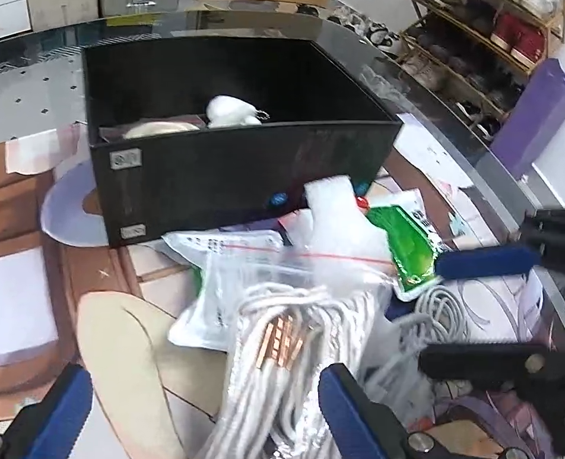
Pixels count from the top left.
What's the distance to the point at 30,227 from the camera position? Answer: roughly 7.1 inches
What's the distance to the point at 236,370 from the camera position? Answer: roughly 5.2 inches
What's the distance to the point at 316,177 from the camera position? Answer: roughly 8.4 inches
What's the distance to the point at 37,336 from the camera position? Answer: roughly 5.7 inches
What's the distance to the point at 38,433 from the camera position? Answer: roughly 2.3 inches
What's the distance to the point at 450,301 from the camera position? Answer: roughly 9.0 inches
